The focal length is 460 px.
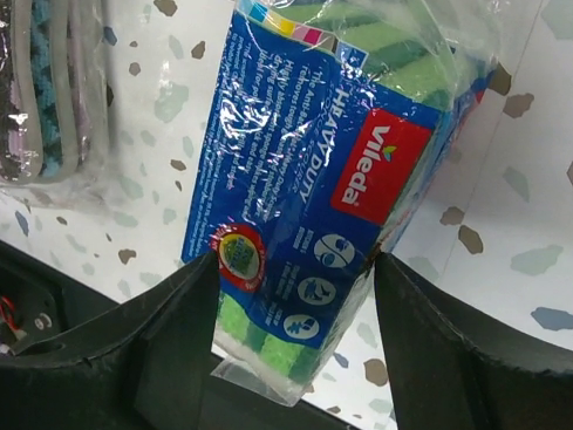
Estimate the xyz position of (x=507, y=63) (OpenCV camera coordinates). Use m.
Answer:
(0.077, -0.052, 0.156)

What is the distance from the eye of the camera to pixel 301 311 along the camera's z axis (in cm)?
14.4

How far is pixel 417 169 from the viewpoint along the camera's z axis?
112mm

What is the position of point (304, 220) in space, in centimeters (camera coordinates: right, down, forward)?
(0.5, 0.2, 12.7)

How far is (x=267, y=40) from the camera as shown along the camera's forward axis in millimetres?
114

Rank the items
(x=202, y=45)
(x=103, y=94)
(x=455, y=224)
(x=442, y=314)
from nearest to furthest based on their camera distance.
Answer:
1. (x=442, y=314)
2. (x=455, y=224)
3. (x=202, y=45)
4. (x=103, y=94)

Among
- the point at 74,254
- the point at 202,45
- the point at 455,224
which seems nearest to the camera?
the point at 455,224

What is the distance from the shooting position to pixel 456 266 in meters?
0.198

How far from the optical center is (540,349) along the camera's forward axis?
0.071 m

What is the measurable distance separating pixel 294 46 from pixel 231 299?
0.088 m

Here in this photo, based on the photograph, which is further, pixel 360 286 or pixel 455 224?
pixel 455 224

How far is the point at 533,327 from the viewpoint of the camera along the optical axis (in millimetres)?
193

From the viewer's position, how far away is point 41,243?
1.161ft

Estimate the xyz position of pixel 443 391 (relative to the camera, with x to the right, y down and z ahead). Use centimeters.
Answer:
(2.7, 3.1, 7.9)

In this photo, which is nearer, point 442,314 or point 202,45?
point 442,314

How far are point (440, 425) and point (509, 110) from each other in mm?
122

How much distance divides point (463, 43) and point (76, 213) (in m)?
0.266

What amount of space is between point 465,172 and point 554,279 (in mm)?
56

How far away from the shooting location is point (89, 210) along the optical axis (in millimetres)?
307

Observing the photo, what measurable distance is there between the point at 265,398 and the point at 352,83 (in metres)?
0.245

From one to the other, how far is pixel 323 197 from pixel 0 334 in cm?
45.1

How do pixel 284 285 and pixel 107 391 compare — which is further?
pixel 284 285

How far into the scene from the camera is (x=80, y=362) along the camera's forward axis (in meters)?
0.063
